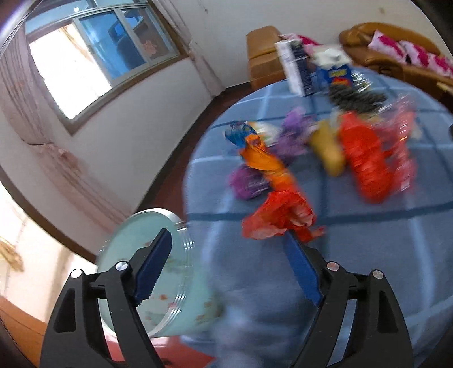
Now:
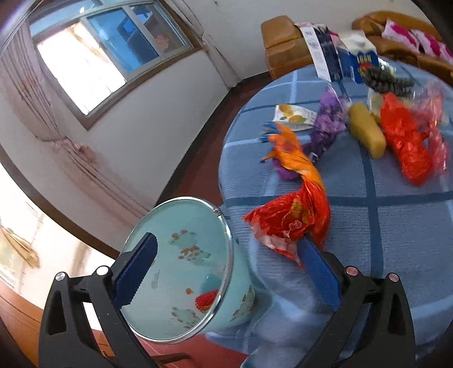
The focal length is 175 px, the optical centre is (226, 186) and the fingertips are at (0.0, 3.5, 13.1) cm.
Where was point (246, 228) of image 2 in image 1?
[202, 241]
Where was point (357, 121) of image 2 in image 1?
[316, 140]
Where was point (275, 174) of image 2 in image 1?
[232, 192]
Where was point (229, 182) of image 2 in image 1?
[191, 198]
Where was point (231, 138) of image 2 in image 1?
[198, 155]
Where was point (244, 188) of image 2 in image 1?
[203, 204]
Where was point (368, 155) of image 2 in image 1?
[326, 174]
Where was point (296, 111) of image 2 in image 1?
[261, 129]
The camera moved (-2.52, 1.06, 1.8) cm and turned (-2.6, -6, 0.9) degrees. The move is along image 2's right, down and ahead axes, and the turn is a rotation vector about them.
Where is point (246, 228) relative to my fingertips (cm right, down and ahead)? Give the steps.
Same point in image 1: (202, 241)
Lens distortion: small
With the camera's turn undone = (202, 241) rotated by (2.6, 6, -0.9) degrees = (221, 232)
Parallax in x = 221 - 246 = -25 px
Pixels from centre = 221 - 226 = -5 px
Depth = (focal length * move right - pixels from centre * move ahead) / parallax = (175 * (-2.52) - (-5) * 1.8) / (-25) = (-441 - (-9)) / (-25) = -432 / (-25) = 17.3 cm
Right of the camera = (x - centre x) * depth / focal length = (246 - 226) * 17.3 / 175 = 2.0 cm
Down from the camera = (y - centre y) * depth / focal length = (228 - 186) * 17.3 / 175 = 4.2 cm
From the fingertips = (right, down, depth) - fingertips = (2.0, 4.2, 17.3) - (0.0, 3.5, 13.1) = (2.0, 0.7, 4.2) cm
Would the fingertips close on that exact spot? no
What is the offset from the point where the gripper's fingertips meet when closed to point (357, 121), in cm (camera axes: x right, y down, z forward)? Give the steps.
Same point in image 1: (316, 140)
Lens distortion: too large to triangulate
Estimated depth: about 15.0 cm
Right of the camera: about 15.1 cm
Down from the camera: about -7.5 cm
From the fingertips = (right, down, depth) - fingertips = (15.1, -7.5, 15.0) - (0.0, 3.5, 13.1) = (15.1, -11.0, 1.9) cm
Would the fingertips close on that exact spot? no
